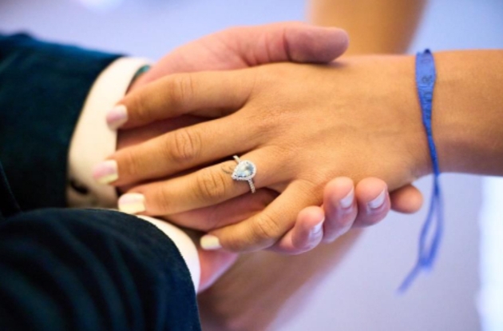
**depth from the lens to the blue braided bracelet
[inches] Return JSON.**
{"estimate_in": 15.0}

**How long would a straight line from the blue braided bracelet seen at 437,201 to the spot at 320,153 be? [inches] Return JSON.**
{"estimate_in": 3.2}

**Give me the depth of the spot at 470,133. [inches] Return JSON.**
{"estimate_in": 13.7}

